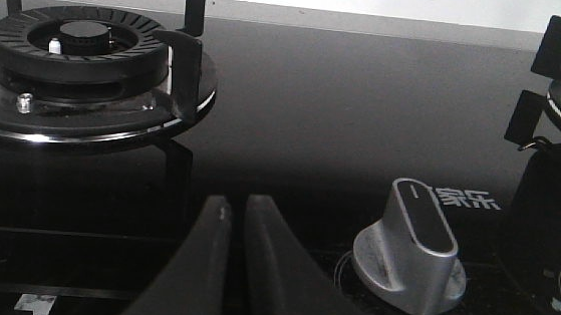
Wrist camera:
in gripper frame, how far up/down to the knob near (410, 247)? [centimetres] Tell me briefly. Move the gripper 4.3 cm down.
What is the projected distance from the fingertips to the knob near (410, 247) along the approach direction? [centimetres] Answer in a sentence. The approach-axis offset between the TCP and the knob near (410, 247) is 4.9 cm.
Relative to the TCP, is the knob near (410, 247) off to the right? Yep
